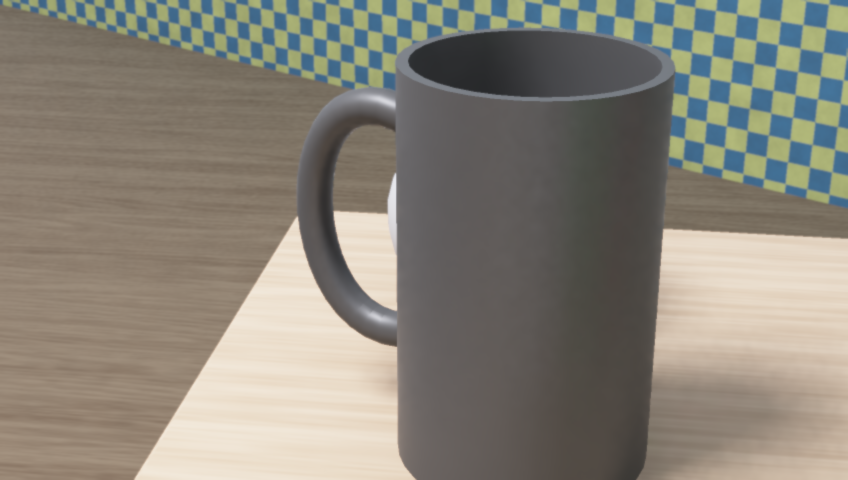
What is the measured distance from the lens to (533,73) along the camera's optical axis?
0.355m

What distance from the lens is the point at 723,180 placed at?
3.125 m

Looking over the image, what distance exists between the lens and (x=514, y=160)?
0.298 metres

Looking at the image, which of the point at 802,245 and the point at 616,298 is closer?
the point at 616,298

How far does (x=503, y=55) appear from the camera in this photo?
1.158 feet

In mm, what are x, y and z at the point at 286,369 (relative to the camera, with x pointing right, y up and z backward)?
(-41, -38, -403)

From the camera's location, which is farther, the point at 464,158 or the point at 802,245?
the point at 802,245

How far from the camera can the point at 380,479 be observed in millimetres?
348

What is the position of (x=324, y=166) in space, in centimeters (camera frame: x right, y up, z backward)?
(-2.7, 2.0, -36.2)

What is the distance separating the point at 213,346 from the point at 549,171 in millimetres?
2095

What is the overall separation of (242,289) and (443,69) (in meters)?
2.251

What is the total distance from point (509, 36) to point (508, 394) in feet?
0.309

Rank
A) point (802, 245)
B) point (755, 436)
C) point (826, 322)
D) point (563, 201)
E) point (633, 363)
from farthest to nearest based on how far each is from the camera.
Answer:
point (802, 245) > point (826, 322) > point (755, 436) > point (633, 363) > point (563, 201)

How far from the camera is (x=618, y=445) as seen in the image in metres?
0.335

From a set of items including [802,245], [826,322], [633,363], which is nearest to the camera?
[633,363]

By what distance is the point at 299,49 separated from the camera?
389.5 centimetres

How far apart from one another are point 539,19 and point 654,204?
3070mm

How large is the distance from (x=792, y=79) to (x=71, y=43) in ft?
7.672

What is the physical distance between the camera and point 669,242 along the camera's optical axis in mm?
493

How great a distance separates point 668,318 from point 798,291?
0.169 feet

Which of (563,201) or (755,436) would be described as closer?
(563,201)

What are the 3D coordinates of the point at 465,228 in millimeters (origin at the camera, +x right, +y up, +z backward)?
(9, 3, -309)

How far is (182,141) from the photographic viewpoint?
337.8 centimetres
